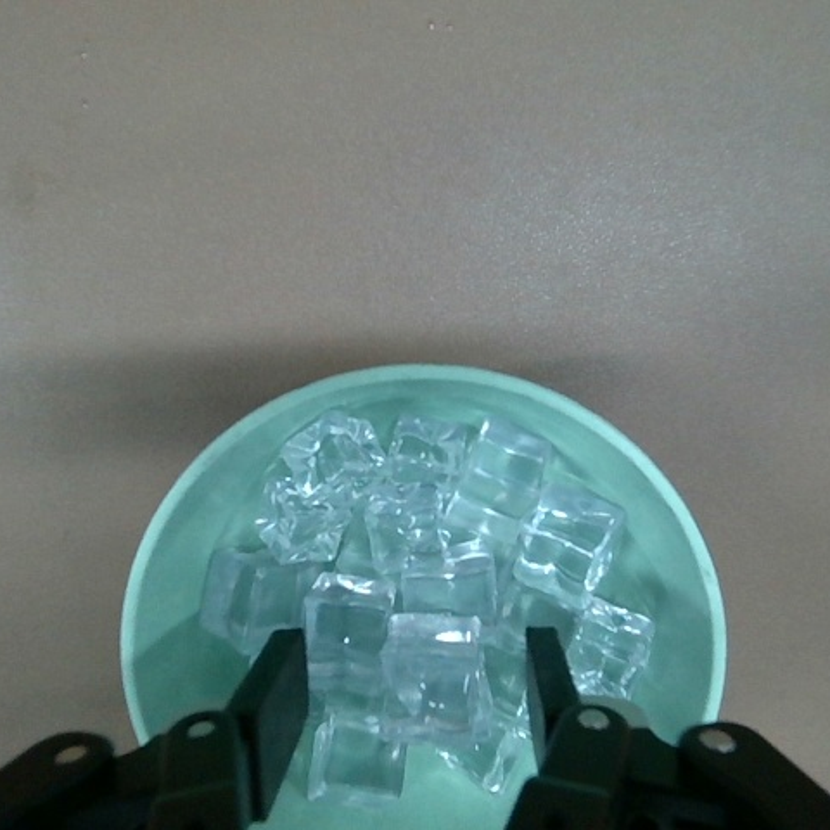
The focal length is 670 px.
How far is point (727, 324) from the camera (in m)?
0.189
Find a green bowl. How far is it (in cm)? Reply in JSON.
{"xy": [180, 670], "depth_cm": 16.2}
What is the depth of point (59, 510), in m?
0.196
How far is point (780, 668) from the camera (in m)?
0.205
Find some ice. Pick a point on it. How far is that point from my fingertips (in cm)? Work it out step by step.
Where the fingertips would meet: pixel (414, 661), depth ≈ 16.4 cm
Ice: pixel (357, 770), depth ≈ 18.1 cm
Forward = object depth − fingertip depth = 18.1 − 16.4 = 1.7 cm
Right of the fingertips ≈ -1.7 cm
Down from the fingertips ≈ 3.6 cm
Straight-line distance = √(forward² + right² + down²) = √(1.7² + (-1.7)² + 3.6²) = 4.3 cm
